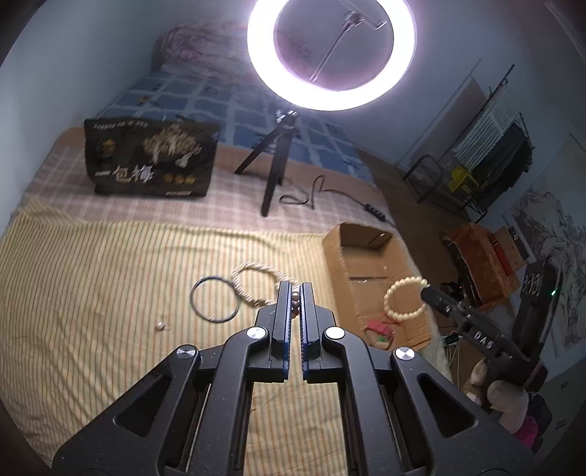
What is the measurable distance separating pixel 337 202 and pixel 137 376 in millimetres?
556

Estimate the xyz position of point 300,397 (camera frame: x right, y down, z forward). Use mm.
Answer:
(10, 233, 256)

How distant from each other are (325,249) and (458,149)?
6.173 ft

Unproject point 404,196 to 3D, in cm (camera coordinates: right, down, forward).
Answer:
(93.0, -29.1, 172.8)

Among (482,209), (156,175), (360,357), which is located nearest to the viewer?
(360,357)

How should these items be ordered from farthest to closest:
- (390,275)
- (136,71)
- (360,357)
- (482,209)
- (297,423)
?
(482,209) → (136,71) → (390,275) → (297,423) → (360,357)

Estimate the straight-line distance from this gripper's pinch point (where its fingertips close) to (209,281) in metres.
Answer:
0.221

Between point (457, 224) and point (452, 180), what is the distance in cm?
55.6

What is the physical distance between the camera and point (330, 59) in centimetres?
26.4

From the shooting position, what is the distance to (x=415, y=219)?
156.9cm

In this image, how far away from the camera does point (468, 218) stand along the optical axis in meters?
2.498

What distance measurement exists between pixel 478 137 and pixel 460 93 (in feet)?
1.633

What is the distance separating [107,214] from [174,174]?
0.140m

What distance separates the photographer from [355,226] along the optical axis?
438mm

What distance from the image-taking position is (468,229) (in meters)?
1.358

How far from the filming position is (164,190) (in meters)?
0.349

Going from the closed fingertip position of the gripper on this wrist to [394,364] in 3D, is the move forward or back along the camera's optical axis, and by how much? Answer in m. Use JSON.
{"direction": "back", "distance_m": 0.072}

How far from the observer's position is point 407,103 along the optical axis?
1.557m

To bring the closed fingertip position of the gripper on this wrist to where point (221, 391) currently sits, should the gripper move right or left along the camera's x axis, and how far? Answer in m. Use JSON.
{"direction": "left", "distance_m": 0.018}

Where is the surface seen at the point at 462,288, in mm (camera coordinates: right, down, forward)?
(1015, 345, 1056)

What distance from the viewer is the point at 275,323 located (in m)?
0.085

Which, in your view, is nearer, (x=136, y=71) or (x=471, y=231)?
(x=136, y=71)

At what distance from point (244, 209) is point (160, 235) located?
17.0 centimetres

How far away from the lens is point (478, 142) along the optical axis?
141.0 cm

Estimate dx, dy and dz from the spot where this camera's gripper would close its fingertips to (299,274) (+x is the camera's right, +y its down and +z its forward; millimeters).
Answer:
(10, 39, 257)

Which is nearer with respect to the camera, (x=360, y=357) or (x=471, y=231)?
(x=360, y=357)

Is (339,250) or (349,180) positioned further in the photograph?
(349,180)
